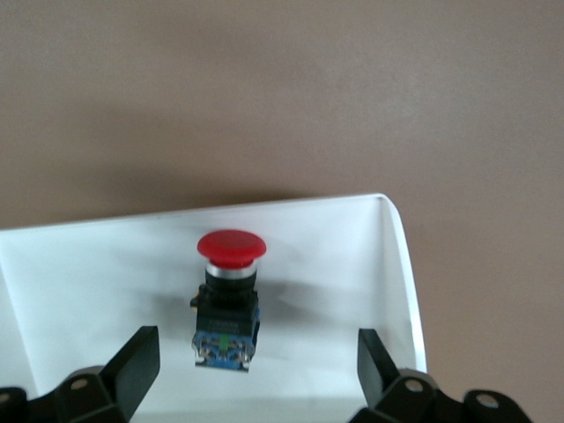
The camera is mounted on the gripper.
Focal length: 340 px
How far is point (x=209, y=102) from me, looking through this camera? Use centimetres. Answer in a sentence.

I'd estimate 34 centimeters.

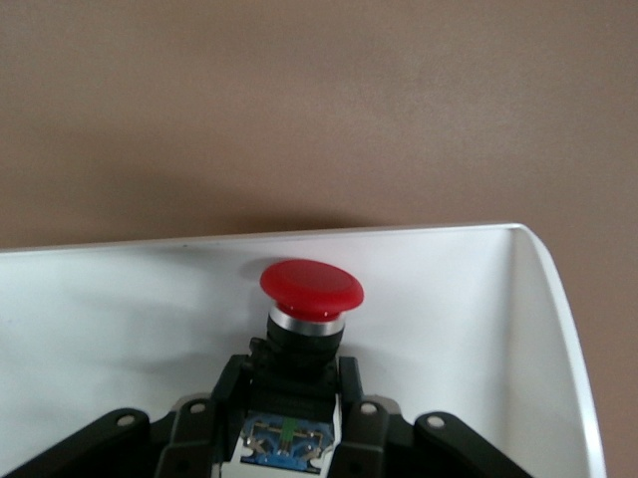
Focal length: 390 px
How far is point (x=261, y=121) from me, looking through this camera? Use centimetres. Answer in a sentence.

I'd estimate 29 centimeters.

